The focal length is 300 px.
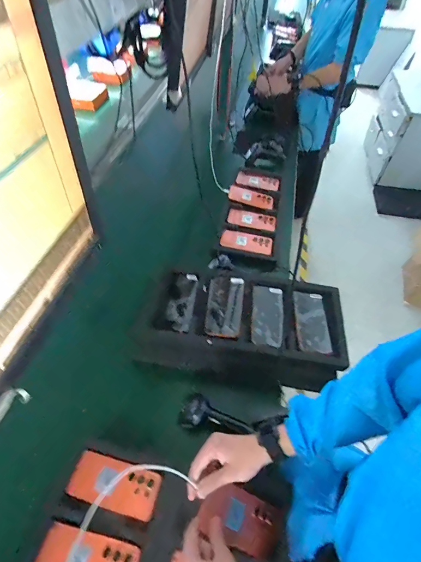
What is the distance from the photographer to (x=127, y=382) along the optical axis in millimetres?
706

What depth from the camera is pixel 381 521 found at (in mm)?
313

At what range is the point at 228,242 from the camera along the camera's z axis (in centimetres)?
110.2

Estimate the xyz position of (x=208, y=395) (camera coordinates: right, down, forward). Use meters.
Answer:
(-0.006, 0.262, 0.698)

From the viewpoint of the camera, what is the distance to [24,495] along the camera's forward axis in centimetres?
58.1

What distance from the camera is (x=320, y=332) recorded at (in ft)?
2.435

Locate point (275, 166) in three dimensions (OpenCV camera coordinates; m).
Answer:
(0.318, -0.560, 1.486)

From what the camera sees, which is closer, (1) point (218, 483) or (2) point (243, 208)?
(1) point (218, 483)

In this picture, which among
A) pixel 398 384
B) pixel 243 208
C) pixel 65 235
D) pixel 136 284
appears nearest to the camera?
pixel 65 235

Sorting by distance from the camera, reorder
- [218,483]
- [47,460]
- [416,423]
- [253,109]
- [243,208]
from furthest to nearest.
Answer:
[253,109]
[243,208]
[47,460]
[218,483]
[416,423]

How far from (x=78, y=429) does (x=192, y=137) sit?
3.017ft

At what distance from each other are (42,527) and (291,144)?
1904 millimetres

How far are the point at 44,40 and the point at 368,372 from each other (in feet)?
1.675

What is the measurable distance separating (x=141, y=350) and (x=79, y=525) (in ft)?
1.114

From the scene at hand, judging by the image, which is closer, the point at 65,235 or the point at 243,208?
the point at 65,235

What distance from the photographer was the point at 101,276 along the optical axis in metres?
0.740

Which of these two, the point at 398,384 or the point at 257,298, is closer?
the point at 398,384

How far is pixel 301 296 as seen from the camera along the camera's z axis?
2.656ft

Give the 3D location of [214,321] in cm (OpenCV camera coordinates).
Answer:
(1.0, 9.8, 74.7)

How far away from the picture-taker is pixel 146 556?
0.565 m

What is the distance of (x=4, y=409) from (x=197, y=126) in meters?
0.975

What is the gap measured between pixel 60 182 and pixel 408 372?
1.517 feet

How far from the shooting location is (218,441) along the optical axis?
0.510m
